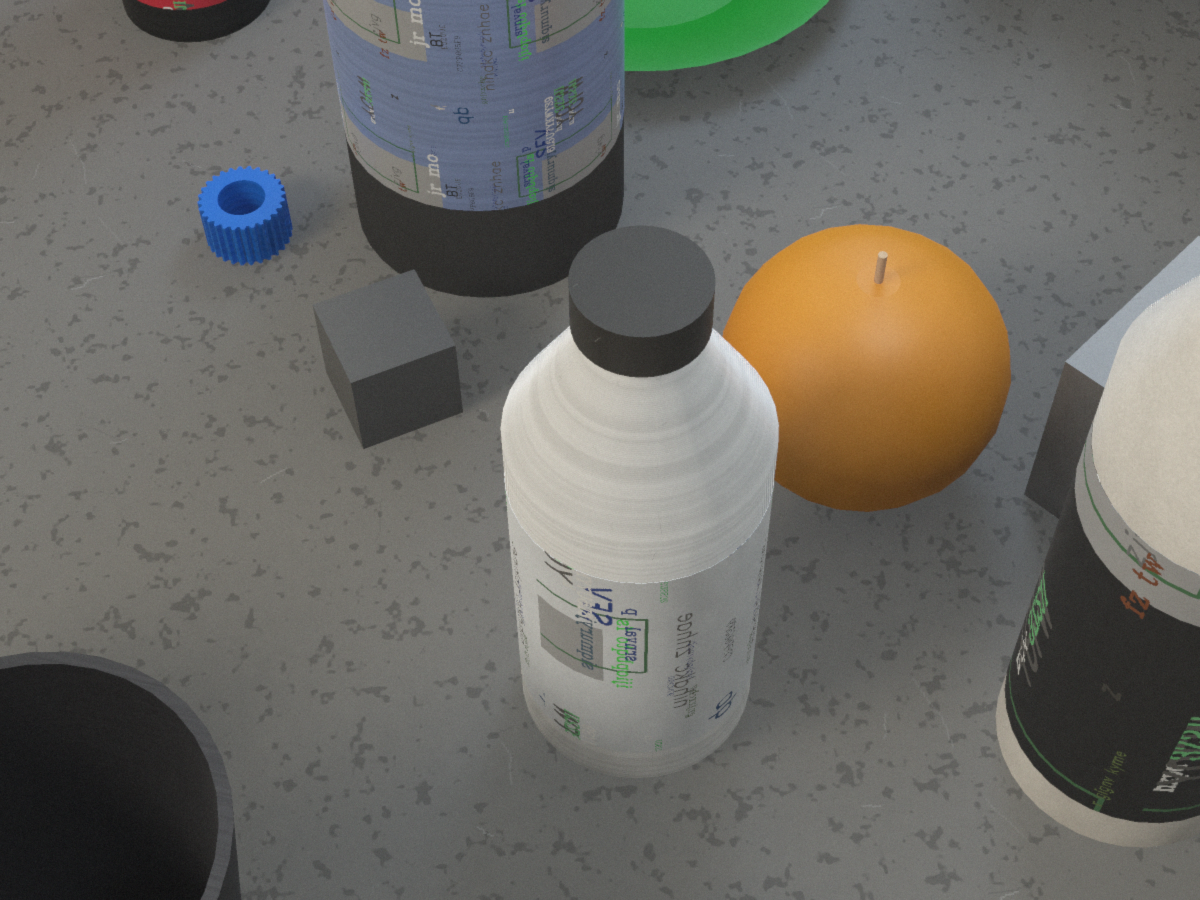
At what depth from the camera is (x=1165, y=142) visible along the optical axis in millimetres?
630

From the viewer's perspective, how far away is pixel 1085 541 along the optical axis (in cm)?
41.0

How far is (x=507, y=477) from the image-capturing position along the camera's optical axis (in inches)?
16.53

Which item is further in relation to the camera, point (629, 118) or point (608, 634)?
point (629, 118)

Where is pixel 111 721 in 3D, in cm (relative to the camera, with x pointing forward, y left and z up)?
(41.0, 10.7, -6.0)

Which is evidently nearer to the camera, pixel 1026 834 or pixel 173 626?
pixel 1026 834

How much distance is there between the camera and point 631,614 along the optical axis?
0.426 meters

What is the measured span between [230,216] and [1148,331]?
0.315 meters

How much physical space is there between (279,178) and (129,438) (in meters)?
0.113

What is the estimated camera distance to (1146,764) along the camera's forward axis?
445mm

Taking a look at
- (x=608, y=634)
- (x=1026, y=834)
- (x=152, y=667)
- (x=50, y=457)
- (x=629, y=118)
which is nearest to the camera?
(x=608, y=634)

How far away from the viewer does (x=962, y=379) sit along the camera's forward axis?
49.3 cm

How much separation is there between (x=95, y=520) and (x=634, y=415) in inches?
8.67

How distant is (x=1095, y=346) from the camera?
498 millimetres

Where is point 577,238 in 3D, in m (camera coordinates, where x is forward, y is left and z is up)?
(0.586, 0.007, 0.066)

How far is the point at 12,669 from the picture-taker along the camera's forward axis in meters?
0.397

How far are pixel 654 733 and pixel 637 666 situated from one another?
36 mm
